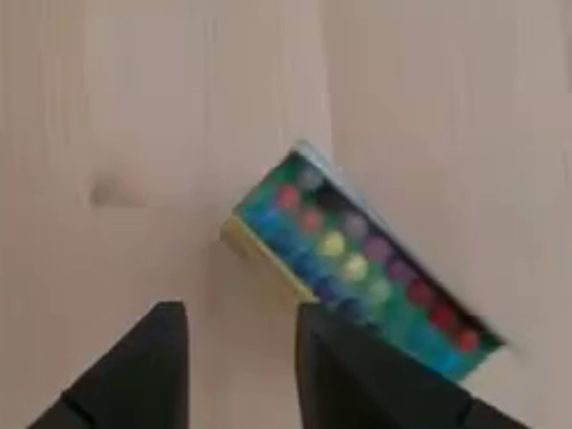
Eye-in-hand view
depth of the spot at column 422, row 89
About 30.3 centimeters from the camera.

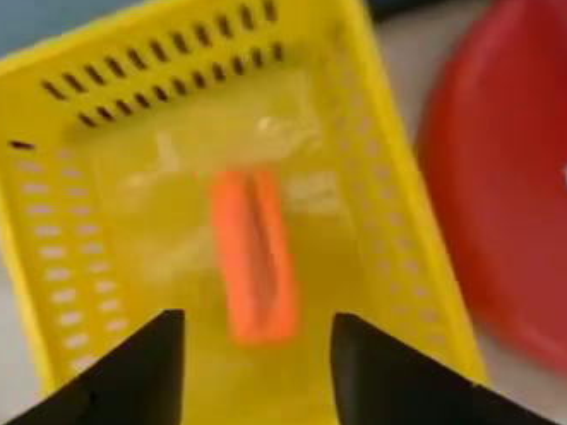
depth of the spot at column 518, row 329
About 18.0 centimeters from the camera.

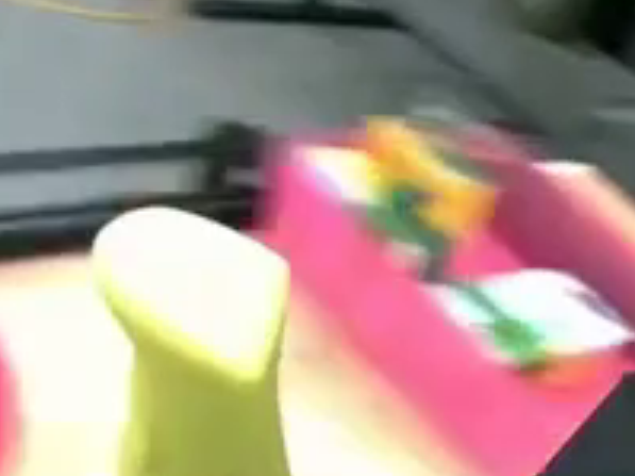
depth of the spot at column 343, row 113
About 296.6 centimeters from the camera.

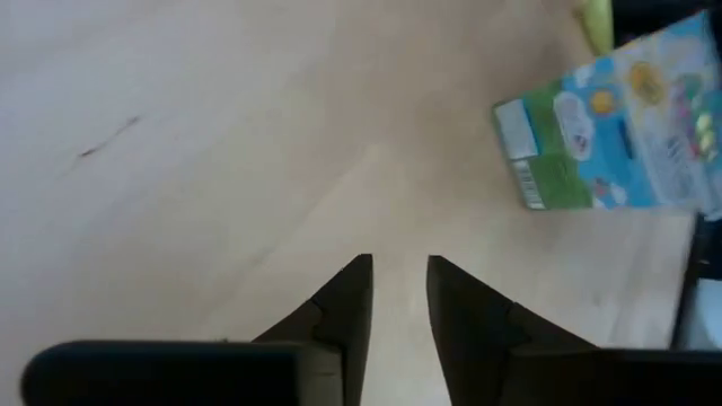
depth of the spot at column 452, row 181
About 20.6 centimeters from the camera.

